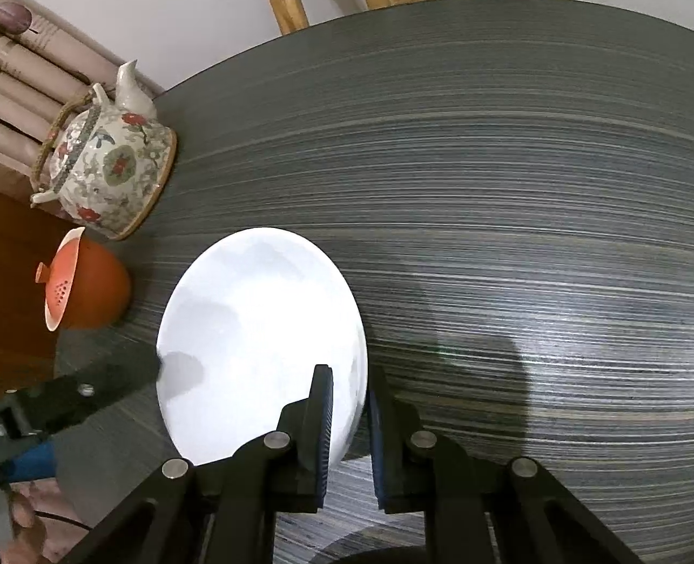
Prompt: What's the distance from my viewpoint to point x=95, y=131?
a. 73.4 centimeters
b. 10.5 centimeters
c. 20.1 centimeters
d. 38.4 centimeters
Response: c

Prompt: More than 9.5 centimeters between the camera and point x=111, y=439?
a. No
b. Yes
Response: b

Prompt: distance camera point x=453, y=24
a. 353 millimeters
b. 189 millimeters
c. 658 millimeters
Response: b

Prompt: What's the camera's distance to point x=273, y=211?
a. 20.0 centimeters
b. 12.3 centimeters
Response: a

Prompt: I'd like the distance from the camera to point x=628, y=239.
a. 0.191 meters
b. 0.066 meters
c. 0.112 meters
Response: c

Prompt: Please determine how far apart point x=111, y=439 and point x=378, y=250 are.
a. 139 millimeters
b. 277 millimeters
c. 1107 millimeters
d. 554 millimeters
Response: b

